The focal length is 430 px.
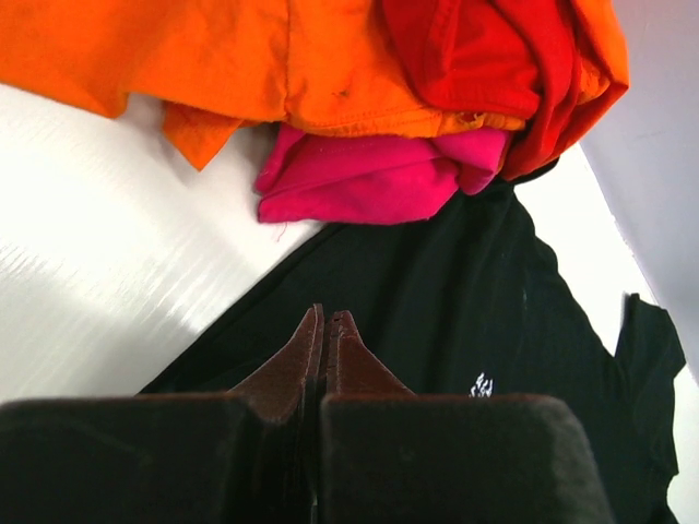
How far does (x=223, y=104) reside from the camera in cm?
18.0

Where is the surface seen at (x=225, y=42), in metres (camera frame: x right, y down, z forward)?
(-0.052, -0.092, 0.173)

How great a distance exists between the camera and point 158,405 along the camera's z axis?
0.03 m

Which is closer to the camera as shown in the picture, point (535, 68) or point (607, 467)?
point (535, 68)

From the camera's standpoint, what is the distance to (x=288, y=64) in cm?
17.6

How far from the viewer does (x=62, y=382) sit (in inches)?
7.29

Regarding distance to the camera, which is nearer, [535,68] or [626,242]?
[535,68]

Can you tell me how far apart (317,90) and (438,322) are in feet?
0.66

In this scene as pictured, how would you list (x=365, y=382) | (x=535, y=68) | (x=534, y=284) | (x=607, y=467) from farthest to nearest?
(x=607, y=467), (x=534, y=284), (x=535, y=68), (x=365, y=382)

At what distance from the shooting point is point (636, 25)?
367 millimetres

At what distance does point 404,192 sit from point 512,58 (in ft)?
0.28

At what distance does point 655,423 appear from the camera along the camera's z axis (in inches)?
22.33

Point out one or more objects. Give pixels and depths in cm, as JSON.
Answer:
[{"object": "magenta-pink t-shirt", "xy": [371, 180], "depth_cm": 23.4}, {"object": "orange t-shirt", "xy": [218, 54], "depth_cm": 17.4}]

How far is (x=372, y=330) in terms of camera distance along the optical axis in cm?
28.6

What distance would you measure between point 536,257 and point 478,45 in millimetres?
257

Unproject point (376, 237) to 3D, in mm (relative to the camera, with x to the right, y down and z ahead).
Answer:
(16, -20, 287)

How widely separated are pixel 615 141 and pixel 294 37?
16.54 inches

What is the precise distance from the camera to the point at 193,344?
0.719ft
